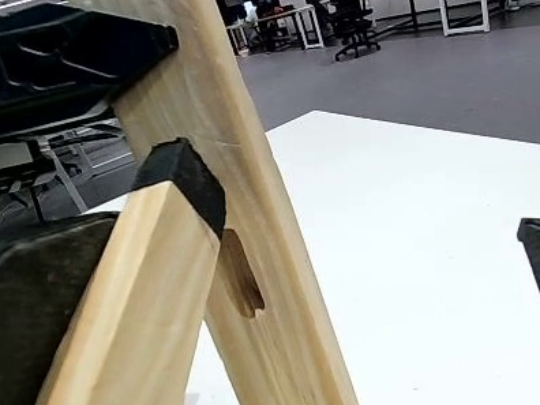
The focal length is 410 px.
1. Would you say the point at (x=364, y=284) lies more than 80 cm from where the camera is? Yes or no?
no
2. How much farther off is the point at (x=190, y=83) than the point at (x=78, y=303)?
3.2 cm
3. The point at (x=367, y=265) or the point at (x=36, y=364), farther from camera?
the point at (x=367, y=265)
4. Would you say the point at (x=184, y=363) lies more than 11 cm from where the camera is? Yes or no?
no
